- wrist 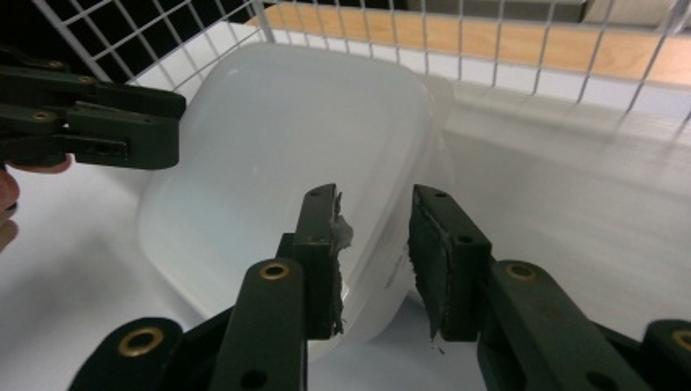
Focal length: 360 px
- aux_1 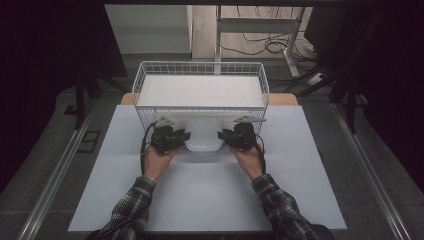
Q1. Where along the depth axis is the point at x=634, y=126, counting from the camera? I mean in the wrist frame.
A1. 19 cm

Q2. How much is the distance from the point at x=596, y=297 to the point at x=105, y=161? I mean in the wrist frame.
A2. 21 cm

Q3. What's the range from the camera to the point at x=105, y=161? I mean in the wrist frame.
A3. 15 cm

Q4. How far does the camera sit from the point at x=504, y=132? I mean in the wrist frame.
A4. 21 cm

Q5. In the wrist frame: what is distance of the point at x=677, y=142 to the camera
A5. 18 cm

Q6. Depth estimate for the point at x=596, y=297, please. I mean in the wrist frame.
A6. 14 cm

